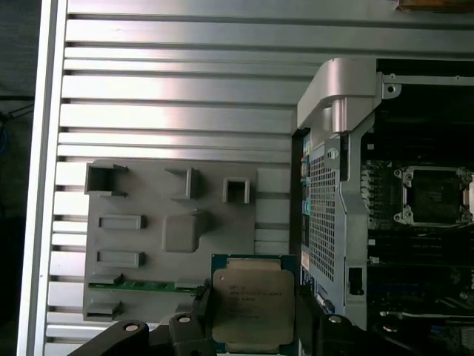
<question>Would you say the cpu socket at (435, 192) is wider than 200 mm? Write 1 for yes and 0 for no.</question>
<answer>0</answer>
